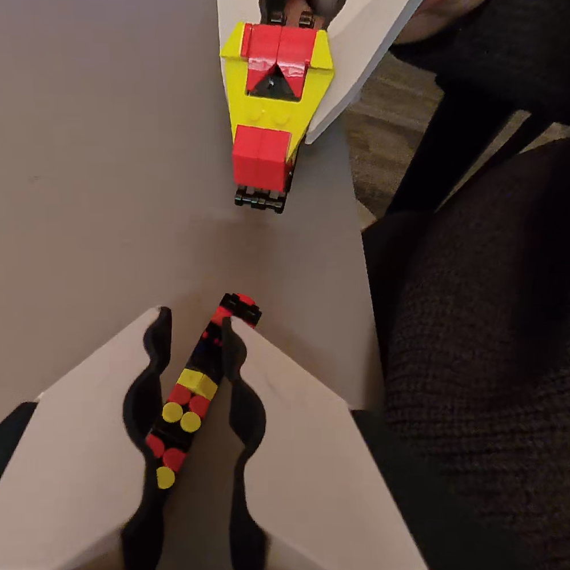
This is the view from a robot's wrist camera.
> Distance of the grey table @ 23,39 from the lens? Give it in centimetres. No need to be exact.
Depth: 26 cm.
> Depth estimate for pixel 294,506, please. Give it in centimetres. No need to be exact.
7 cm, roughly.
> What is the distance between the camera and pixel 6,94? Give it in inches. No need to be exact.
The camera is 9 in from pixel 6,94.
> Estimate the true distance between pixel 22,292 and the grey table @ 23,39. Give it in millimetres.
It's about 165 mm.
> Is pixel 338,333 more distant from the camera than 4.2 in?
yep
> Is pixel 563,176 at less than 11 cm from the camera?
nope
